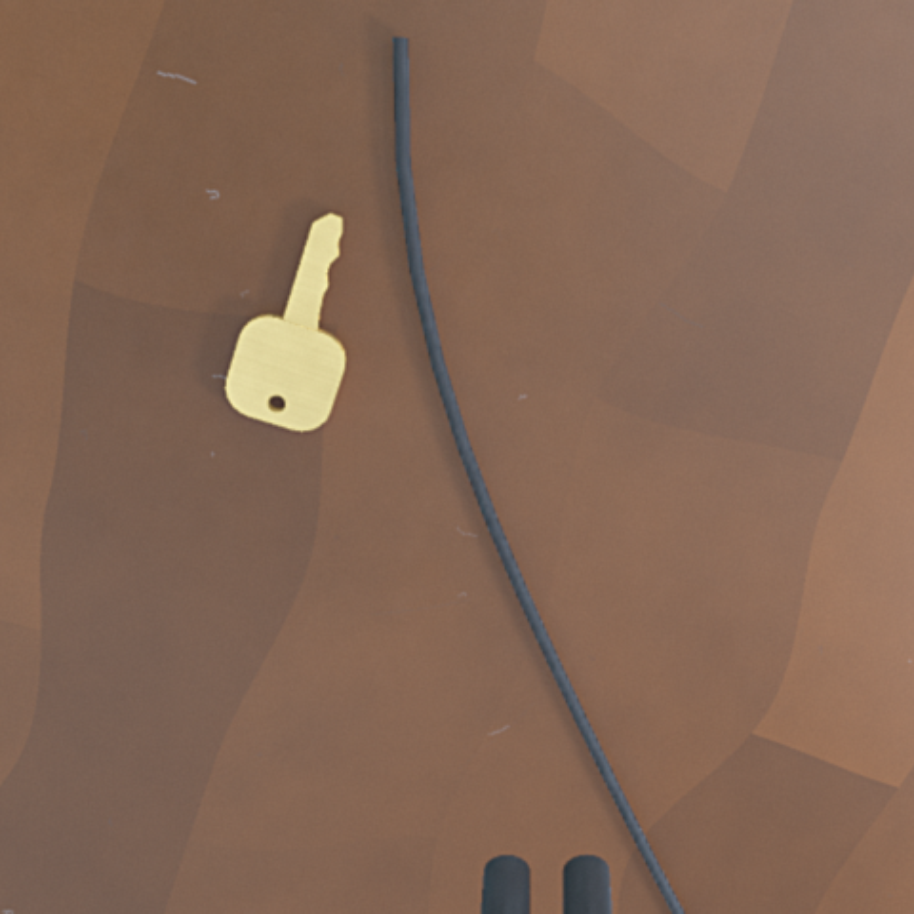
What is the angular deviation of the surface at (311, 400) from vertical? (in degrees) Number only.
90

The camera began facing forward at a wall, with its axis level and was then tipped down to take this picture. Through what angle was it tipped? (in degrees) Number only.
72

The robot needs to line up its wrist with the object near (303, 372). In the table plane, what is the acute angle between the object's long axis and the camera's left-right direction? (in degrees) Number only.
71

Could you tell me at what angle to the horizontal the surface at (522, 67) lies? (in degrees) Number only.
0

